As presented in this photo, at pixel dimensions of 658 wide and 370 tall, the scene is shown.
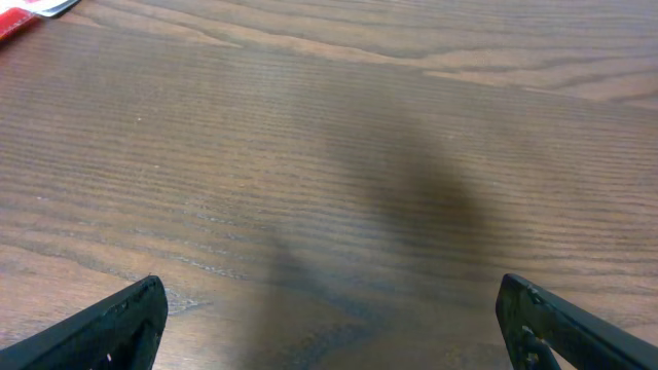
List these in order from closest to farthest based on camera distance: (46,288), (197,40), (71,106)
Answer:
(46,288), (71,106), (197,40)

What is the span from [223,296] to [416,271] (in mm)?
100

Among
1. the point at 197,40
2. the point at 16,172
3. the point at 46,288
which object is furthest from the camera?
the point at 197,40

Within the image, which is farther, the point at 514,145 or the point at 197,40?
the point at 197,40

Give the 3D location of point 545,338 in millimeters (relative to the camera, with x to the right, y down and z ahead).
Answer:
(49, 35, 74)

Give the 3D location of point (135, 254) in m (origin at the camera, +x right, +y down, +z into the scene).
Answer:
(-0.098, 0.037, 0.171)

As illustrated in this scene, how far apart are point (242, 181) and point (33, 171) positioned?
0.119m

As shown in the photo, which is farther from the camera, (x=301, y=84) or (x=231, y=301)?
(x=301, y=84)

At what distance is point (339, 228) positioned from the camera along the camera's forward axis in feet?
0.609

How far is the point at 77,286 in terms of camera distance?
0.530ft

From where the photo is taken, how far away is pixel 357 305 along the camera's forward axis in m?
0.166

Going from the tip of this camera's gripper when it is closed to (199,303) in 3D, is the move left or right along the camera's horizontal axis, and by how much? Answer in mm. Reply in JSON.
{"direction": "left", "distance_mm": 61}

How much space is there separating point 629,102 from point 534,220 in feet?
0.480

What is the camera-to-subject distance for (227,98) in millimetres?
226

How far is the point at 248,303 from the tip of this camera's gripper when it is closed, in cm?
8.2

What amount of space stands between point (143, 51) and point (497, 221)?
0.266 metres

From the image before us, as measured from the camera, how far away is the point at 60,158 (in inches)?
7.66

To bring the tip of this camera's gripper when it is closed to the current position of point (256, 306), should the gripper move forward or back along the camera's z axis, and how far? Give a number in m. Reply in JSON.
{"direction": "forward", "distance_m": 0.068}

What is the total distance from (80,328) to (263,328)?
101 mm

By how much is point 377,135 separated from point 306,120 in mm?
48

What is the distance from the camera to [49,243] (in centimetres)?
17.1

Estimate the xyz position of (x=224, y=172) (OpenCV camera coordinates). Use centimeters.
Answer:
(-6.0, -0.7, 19.8)

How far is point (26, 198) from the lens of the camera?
18.1 centimetres

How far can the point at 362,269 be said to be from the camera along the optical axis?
17.5 centimetres

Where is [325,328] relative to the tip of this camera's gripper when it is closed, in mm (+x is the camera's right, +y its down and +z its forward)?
(0, 35, 66)

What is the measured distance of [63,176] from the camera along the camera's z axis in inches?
7.46

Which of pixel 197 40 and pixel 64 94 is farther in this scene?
pixel 197 40
